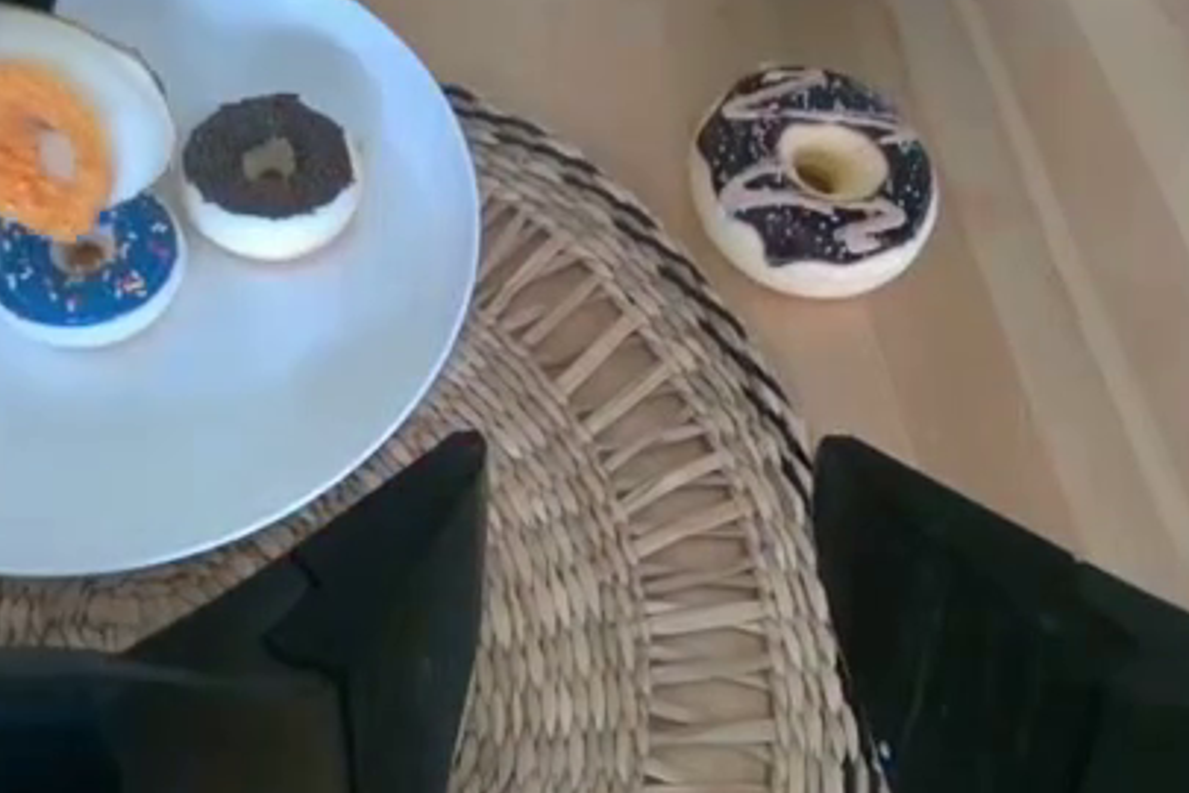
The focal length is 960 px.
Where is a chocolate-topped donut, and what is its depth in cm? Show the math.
Position in the image: (814, 174)
Endpoints: (723, 95), (900, 271)
Size in pixels = sqrt((900 - 723)^2 + (271 - 95)^2) = 250 px
Physical size ≈ 8.0 cm
Distance from the camera = focal length * physical size / size in pixels = 960 * 8.0 / 250 = 30.7 cm
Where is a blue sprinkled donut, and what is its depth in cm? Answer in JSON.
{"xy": [83, 283], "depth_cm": 24.2}
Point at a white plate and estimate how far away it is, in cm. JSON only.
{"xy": [4, 456], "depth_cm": 24.0}
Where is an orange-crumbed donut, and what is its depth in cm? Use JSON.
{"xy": [19, 104], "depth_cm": 19.4}
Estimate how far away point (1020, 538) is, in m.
0.079
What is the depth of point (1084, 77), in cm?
38.8
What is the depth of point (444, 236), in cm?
27.5
